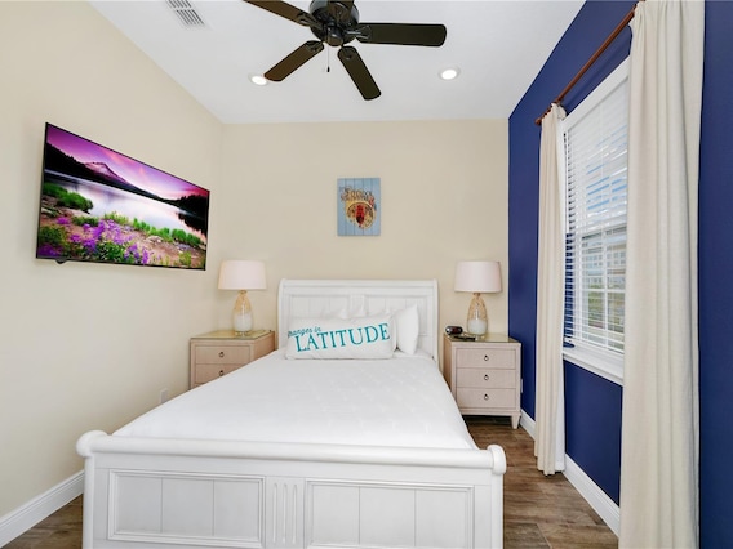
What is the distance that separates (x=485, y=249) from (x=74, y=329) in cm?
309

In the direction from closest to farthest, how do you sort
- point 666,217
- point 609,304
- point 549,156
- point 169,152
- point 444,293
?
point 666,217
point 609,304
point 549,156
point 169,152
point 444,293

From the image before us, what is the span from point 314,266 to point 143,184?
153 cm

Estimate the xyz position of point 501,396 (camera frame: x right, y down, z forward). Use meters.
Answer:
(1.10, 0.99, 2.85)

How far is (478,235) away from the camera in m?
3.35

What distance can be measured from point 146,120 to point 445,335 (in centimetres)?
289

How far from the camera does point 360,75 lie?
198 centimetres

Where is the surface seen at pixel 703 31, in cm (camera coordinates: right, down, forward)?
(118, -85, 119)

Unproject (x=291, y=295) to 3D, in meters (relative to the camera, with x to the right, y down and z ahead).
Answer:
(-0.70, 0.20, 3.40)

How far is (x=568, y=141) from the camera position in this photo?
2.25 meters

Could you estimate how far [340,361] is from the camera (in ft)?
8.57

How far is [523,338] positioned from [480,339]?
1.23 feet

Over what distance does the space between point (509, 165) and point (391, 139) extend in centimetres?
114

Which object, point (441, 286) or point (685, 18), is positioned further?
point (441, 286)

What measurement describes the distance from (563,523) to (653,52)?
2131mm

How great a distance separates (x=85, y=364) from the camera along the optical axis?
83.9 inches

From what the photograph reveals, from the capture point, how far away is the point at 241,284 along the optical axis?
3.18 m

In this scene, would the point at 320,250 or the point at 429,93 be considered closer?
the point at 429,93

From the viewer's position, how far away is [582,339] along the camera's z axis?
6.90ft

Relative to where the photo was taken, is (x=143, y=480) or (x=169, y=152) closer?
(x=143, y=480)

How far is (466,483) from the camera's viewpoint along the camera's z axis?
4.09ft

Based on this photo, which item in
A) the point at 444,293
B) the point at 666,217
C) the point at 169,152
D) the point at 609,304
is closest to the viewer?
the point at 666,217

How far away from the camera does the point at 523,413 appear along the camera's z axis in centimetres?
295
